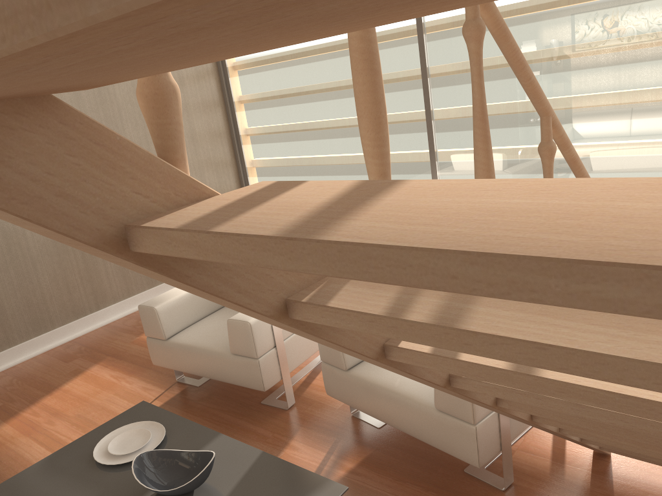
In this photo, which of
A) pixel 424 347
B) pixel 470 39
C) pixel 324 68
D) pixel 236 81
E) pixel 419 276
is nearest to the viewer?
pixel 419 276

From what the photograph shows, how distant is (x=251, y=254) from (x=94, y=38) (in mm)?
298

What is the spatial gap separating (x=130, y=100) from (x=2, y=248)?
1571mm

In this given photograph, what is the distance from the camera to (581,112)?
3557 millimetres

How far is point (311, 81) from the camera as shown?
4844 millimetres

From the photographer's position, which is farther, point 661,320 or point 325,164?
point 325,164

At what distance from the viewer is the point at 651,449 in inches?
55.8

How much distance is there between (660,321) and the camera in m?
0.59

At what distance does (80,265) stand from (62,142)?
437cm

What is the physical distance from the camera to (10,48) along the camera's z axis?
0.20 m

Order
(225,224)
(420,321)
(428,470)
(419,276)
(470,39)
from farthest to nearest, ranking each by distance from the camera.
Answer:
(428,470) → (470,39) → (420,321) → (225,224) → (419,276)

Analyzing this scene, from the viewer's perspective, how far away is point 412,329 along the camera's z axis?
68cm

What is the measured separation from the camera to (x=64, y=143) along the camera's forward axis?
0.56 metres

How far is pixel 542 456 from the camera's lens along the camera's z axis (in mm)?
2414

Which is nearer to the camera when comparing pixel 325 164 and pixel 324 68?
pixel 324 68

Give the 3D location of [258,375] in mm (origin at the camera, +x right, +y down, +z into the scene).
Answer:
(-365, 641, 2876)

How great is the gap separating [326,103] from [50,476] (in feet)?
11.4

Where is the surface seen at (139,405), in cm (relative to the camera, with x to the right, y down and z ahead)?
(-91, 75, 273)

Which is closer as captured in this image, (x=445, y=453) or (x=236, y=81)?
(x=445, y=453)

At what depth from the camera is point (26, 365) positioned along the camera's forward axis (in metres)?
4.15

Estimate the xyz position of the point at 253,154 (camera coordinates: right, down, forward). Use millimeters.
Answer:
(-756, -913, 5566)

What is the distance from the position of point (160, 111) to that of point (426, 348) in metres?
0.57

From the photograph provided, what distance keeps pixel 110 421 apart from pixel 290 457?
0.84 meters
